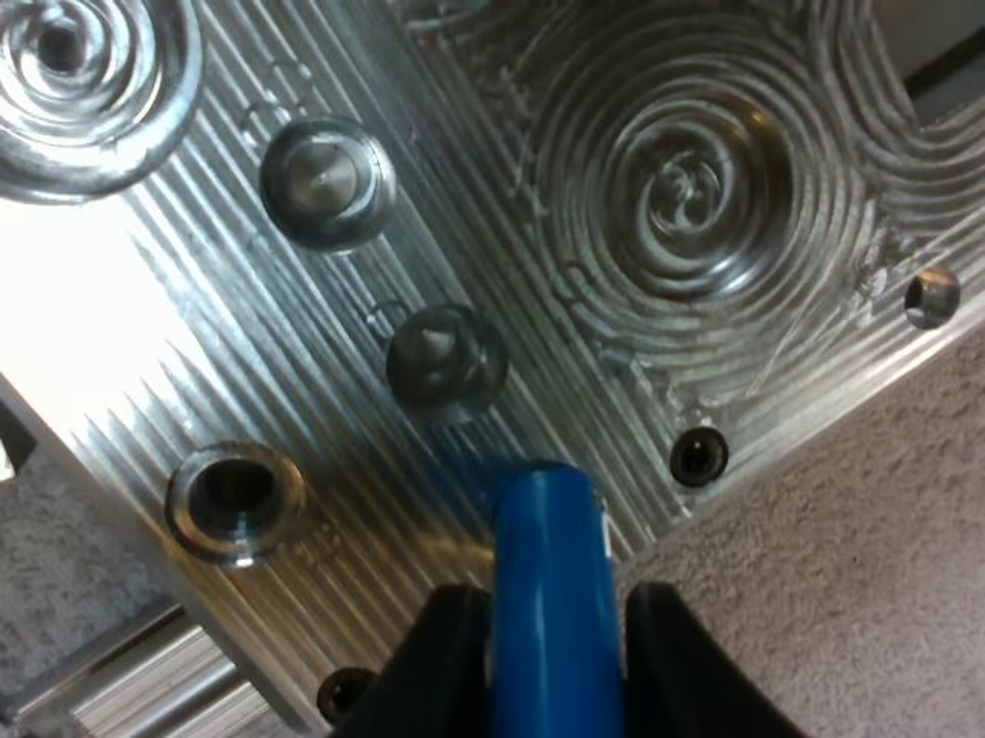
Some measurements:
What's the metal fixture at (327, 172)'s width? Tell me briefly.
Just about 18 millimeters.

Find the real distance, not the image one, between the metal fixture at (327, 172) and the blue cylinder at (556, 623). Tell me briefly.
~67 millimeters

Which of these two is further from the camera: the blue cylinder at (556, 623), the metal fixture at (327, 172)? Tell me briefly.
the metal fixture

